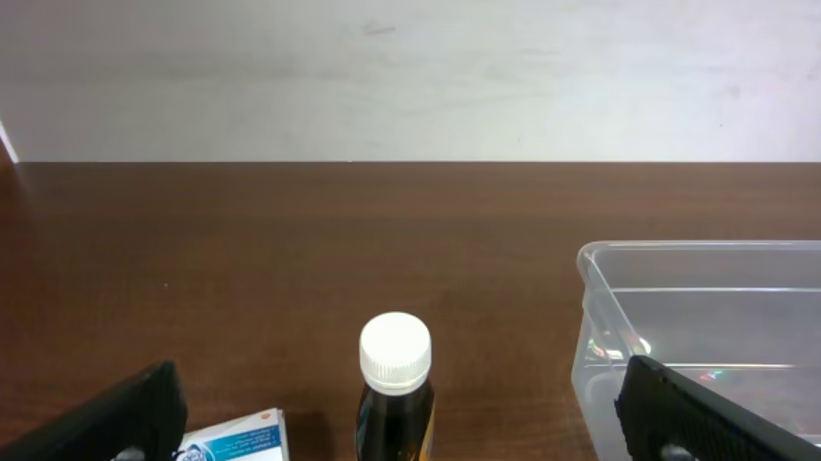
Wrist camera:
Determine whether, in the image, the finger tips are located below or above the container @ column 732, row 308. Below
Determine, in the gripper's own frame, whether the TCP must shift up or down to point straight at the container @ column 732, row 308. Down
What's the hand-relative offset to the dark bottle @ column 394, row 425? Left 4 mm / down 86 mm / forward 61 mm
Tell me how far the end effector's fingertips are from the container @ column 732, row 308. 277 mm
